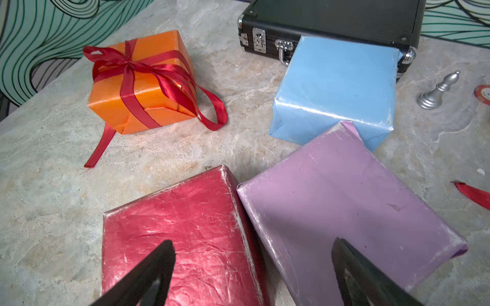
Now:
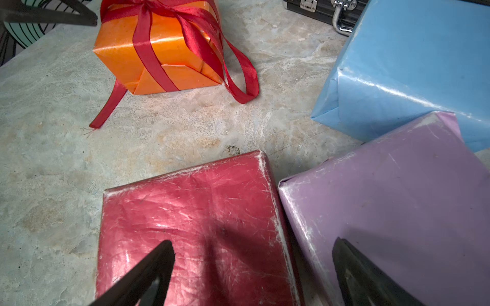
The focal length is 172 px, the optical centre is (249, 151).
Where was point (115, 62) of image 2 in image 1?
[105, 111]
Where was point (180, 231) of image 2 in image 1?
[166, 233]
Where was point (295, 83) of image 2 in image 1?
[255, 109]
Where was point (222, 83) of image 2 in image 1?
[196, 117]
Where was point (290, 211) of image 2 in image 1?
[245, 205]
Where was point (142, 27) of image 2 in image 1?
[127, 83]
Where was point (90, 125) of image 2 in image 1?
[85, 166]
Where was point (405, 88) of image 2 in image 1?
[320, 107]
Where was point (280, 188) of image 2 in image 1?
[238, 190]
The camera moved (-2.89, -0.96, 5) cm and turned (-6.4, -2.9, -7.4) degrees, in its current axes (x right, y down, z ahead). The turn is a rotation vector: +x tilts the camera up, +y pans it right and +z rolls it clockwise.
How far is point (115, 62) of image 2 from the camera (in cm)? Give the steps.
Match in image 1: (105, 111)
Lens distortion: small, but non-square pixels can throw off triangulation
Estimated depth ≈ 20.9 cm
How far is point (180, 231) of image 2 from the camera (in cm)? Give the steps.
Match in image 1: (166, 233)
Lens distortion: small, but non-square pixels can throw off triangulation
Estimated depth ≈ 12.1 cm
